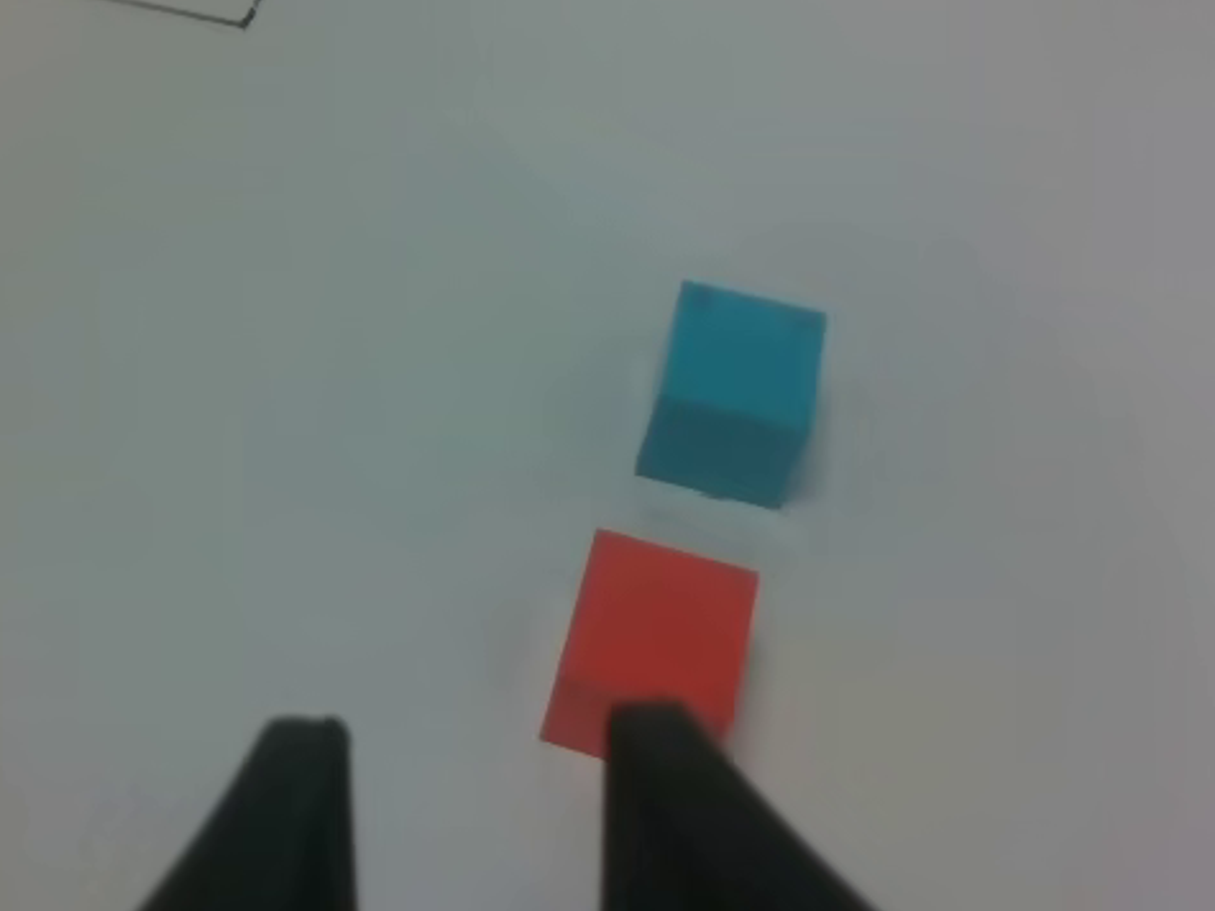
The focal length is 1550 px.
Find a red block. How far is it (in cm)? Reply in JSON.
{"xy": [656, 638], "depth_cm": 35.7}
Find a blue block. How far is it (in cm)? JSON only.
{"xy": [737, 387], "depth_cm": 40.2}
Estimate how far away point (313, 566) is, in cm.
40.6
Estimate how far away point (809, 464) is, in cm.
43.8
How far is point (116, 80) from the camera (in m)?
0.51
